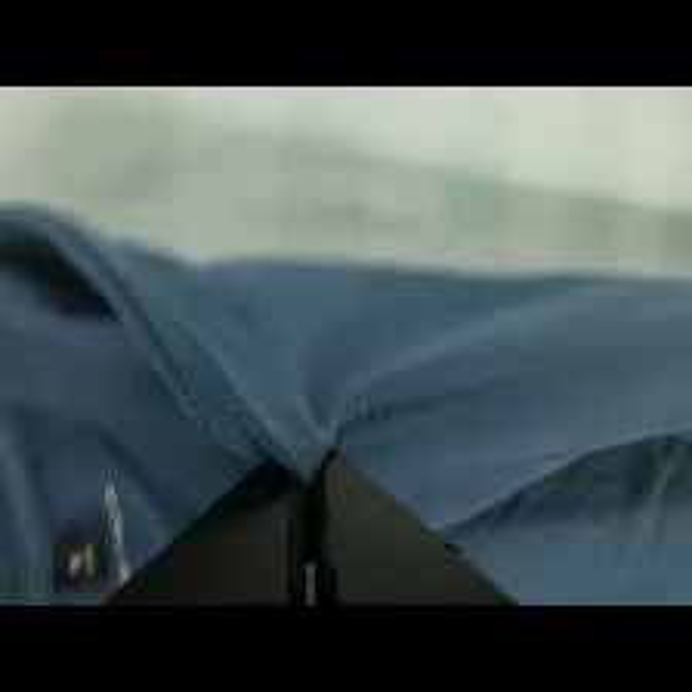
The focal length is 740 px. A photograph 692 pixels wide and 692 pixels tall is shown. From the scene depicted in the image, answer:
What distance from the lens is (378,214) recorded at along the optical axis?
0.971 ft

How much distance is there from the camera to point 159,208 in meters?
0.25

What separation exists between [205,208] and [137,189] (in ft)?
0.08

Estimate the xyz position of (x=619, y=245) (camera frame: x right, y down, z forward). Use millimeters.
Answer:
(152, -58, 379)

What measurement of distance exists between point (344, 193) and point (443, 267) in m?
0.06

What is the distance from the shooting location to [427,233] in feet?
1.02

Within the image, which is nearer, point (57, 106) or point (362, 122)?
point (57, 106)

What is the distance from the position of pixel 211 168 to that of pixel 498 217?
13.9 centimetres

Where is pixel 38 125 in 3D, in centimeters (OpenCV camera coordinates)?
(-8.7, -7.1, 22.7)

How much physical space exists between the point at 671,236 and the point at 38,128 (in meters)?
0.33

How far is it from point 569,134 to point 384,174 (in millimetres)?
113

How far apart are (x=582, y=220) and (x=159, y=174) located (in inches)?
8.46

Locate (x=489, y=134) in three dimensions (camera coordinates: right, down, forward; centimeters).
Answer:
(7.3, -9.8, 32.4)

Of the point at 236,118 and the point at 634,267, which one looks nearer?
the point at 236,118

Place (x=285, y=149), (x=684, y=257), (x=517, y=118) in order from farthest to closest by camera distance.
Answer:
(x=684, y=257)
(x=517, y=118)
(x=285, y=149)

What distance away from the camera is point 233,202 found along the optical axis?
0.26m

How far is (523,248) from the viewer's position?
0.34 meters

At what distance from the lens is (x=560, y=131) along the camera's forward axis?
1.141 ft

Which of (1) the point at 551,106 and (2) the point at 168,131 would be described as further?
(1) the point at 551,106

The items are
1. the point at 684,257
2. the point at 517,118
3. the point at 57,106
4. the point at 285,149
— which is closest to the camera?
the point at 57,106

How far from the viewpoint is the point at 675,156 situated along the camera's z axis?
1.302ft

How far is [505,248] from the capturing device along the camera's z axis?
336 millimetres

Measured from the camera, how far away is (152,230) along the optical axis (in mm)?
248
